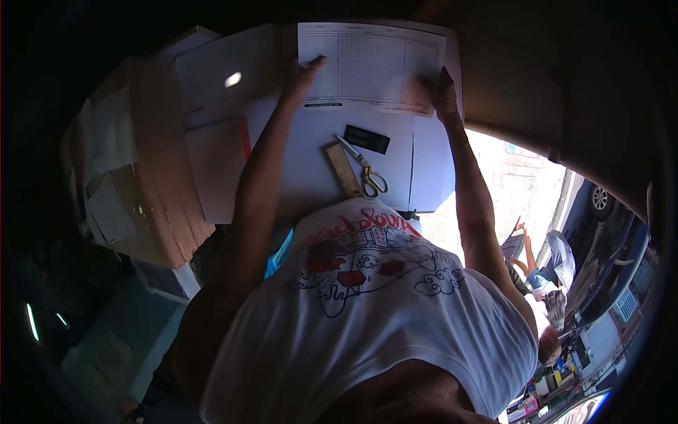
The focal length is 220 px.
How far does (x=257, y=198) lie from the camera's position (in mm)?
354

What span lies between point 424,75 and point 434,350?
504mm

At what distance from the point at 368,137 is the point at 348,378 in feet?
1.758

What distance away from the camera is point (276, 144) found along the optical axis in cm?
37.2

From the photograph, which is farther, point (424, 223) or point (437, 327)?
point (424, 223)

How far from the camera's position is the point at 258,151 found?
36.0cm

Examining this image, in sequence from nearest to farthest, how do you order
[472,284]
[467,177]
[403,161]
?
[472,284]
[467,177]
[403,161]

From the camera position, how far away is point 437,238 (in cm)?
174.6

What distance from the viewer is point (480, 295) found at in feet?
0.649

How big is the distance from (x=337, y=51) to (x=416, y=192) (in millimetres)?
444

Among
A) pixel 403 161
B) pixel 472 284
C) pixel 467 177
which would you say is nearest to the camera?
pixel 472 284

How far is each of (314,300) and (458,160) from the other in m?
0.382

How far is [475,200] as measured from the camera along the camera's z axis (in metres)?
0.350

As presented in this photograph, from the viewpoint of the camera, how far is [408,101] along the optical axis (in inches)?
17.79

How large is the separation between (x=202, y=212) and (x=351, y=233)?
22.05 inches

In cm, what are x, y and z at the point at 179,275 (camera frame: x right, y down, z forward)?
(-80.8, 37.1, 90.2)

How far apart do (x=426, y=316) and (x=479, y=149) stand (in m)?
1.966

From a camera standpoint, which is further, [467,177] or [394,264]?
[467,177]

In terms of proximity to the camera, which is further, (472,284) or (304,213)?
(304,213)

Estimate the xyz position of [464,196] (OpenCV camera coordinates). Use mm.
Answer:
(264, -18, 372)

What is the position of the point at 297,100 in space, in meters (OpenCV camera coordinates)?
(-0.068, -0.207, 0.389)

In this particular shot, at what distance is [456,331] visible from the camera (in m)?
0.160

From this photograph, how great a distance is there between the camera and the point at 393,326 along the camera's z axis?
17.2 cm
